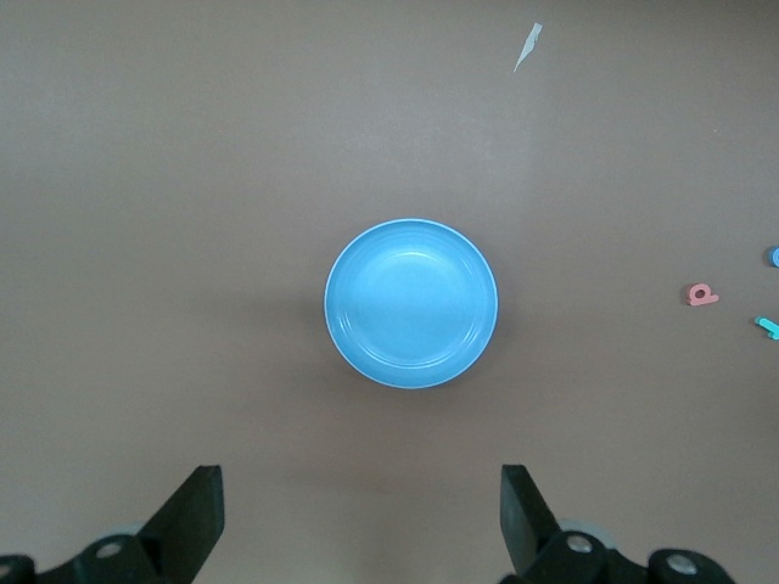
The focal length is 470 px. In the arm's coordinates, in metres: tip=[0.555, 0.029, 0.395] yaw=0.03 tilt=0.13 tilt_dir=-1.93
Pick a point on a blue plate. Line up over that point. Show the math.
Blue plate: pixel (412, 291)
Where the gripper would land: (400, 281)
Gap right in the image: about 0.014 m
Gap up in the image: about -0.012 m
Image right, in the arm's axes = (cos(yaw), sin(yaw)) = (cos(0.03), sin(0.03)) = (1.000, 0.030)
Image up, in the arm's axes = (-sin(yaw), cos(yaw)) = (-0.030, 1.000)
Move = gap right * image right + gap up * image up = 0.014 * (1.000, 0.030) + (-0.012) * (-0.030, 1.000) = (0.014, -0.012) m
Target = tip + move = (0.555, 0.029) + (0.014, -0.012) = (0.569, 0.017) m
Distance to move = sqrt(0.014^2 + (-0.012)^2) = 0.018 m
Already lined up (within 0.02 m)? 0.018 < 0.02, so yes
